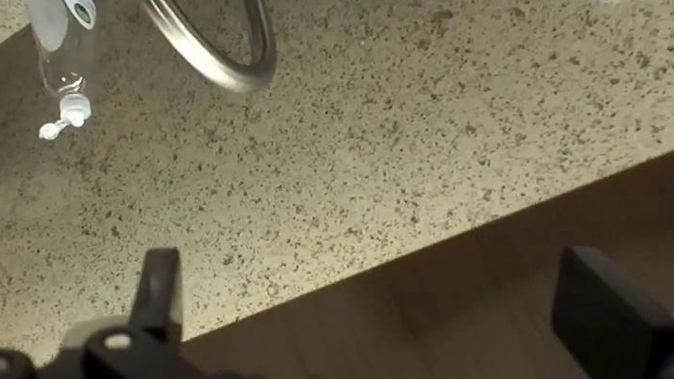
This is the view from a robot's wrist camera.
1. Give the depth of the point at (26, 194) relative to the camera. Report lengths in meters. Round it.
0.82 meters, roughly.
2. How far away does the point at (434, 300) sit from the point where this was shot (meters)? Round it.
Approximately 0.27 meters.
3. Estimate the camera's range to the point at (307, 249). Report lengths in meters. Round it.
Roughly 0.64 meters from the viewpoint.
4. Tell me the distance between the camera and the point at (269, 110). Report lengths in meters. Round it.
About 0.70 meters.
